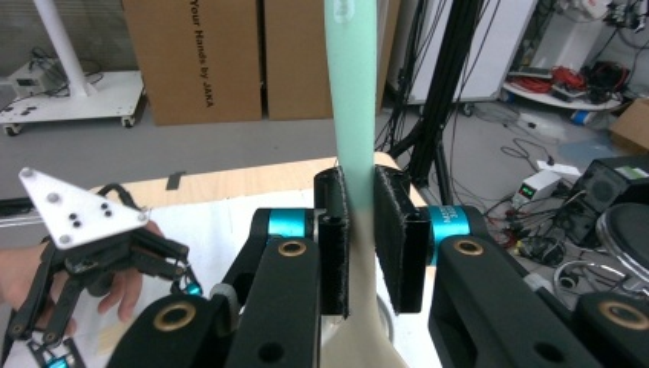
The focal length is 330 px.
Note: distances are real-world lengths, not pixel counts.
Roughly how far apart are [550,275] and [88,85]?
2.54m

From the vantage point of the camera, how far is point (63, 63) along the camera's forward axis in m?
1.84

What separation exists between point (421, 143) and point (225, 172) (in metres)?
1.04

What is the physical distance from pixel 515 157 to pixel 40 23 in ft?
9.78

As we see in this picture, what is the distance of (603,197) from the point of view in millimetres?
1259

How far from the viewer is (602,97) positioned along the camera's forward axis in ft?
7.35

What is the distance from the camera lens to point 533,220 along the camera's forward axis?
1453 mm

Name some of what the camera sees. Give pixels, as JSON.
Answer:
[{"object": "green handle", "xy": [352, 115]}]

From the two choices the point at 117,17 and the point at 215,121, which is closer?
the point at 215,121

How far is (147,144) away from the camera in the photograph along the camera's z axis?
69.08 inches

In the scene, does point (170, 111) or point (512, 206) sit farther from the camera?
point (170, 111)

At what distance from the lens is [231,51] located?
1.75 m

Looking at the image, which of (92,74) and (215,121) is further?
(92,74)

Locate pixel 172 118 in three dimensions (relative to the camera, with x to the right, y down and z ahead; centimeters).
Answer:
(-87.5, -36.8, 190.1)

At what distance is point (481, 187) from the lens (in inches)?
65.42

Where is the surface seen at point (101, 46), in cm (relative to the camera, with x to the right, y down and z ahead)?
(-155.0, -94.6, 229.3)

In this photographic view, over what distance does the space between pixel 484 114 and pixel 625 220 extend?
152.3 cm

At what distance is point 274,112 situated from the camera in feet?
6.60
